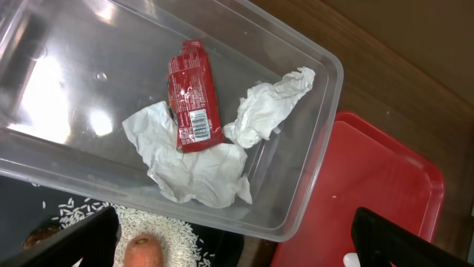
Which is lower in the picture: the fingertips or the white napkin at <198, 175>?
the fingertips
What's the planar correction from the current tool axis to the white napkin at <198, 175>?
4.2 cm to the left; 8.2 cm down
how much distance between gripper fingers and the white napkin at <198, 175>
approx 17.0 cm
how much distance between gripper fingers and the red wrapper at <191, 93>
approx 17.8 cm
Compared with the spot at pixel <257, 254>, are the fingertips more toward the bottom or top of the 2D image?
top
